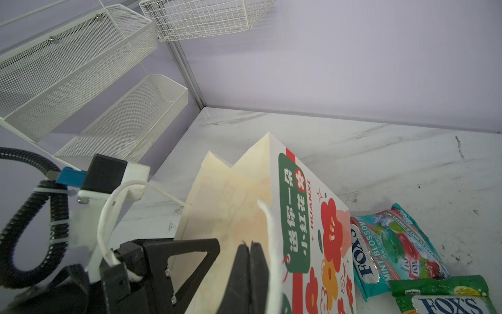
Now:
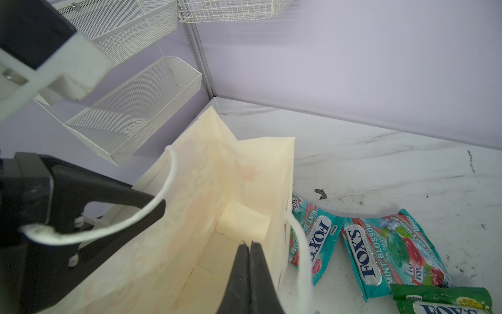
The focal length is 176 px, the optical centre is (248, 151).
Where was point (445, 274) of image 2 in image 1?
[441, 265]
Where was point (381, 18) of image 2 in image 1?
[356, 17]
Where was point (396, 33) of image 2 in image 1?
[372, 30]
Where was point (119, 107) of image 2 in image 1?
[108, 131]
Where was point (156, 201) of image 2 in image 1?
moved
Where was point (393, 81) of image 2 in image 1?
[375, 76]
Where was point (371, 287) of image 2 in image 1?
[370, 286]
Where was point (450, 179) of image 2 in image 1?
[440, 167]
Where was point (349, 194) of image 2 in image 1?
[343, 193]
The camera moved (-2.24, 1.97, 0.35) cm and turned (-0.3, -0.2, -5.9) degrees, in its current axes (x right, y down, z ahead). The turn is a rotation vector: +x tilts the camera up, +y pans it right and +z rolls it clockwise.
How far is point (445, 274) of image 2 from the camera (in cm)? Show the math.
In image 1: (441, 265)
Lens distortion: small, but non-square pixels can throw off triangulation
Estimated depth ≈ 28.8 cm
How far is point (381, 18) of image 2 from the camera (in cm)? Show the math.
In image 1: (356, 17)
Lens distortion: small, but non-square pixels can throw off triangulation
Estimated depth ≈ 39.8 cm
